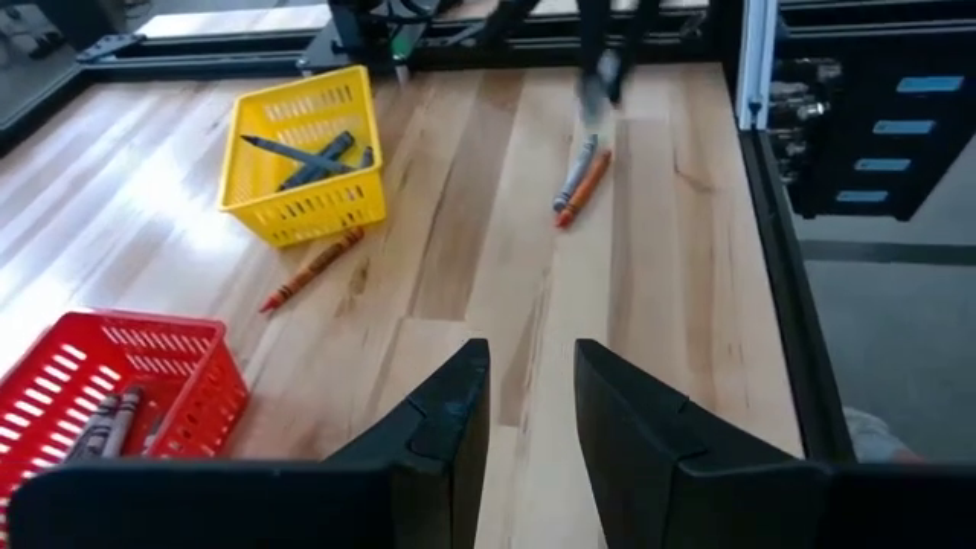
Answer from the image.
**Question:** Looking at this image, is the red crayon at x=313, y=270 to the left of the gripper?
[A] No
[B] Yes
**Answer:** [B] Yes

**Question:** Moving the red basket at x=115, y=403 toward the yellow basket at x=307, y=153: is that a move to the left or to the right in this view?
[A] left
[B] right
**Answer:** [B] right

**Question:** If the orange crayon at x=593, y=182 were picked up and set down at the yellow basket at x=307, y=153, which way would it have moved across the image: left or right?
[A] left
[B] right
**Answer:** [A] left

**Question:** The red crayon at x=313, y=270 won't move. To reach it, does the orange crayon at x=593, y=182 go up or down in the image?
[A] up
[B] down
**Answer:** [B] down

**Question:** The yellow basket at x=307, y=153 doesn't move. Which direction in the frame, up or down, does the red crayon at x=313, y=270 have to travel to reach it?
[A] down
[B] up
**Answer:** [B] up

